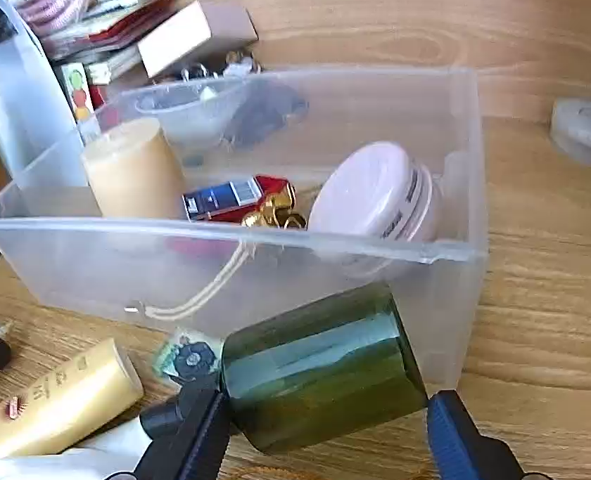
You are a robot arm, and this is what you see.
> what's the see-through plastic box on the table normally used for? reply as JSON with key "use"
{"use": "storing small items"}
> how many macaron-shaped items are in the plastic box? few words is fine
Just one
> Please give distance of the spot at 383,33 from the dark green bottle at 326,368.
305 millimeters
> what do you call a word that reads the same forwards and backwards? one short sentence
It's called a palindrome.
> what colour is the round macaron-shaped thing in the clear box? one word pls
Pink
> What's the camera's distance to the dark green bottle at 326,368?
110 millimeters
